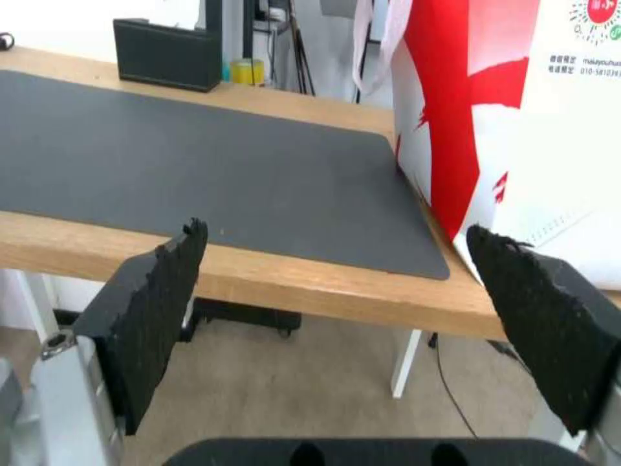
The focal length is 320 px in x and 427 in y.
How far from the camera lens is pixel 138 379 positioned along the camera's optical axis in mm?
82

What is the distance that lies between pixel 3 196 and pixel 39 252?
99mm

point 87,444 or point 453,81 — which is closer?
point 87,444

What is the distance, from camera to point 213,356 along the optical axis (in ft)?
4.384

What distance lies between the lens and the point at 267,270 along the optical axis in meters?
0.287

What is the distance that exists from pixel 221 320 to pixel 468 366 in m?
1.199

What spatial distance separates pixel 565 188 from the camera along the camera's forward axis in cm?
26.8

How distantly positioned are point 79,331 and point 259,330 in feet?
4.775

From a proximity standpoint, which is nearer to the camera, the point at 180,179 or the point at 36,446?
the point at 36,446

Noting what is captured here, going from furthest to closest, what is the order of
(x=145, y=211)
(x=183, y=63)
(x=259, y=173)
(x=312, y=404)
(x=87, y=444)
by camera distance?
(x=312, y=404), (x=183, y=63), (x=259, y=173), (x=145, y=211), (x=87, y=444)

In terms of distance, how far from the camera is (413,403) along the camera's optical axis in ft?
4.288

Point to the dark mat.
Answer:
(193, 155)

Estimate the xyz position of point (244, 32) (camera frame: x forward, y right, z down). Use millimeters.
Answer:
(1419, -302, -687)

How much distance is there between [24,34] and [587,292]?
1218mm

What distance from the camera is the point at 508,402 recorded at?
4.506 feet

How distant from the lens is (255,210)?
36.6 cm

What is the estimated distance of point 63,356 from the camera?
66mm

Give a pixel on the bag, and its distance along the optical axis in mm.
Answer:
[517,109], 254 mm

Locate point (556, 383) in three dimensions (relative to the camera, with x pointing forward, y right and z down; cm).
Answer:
(8.8, 7.1, 3.3)
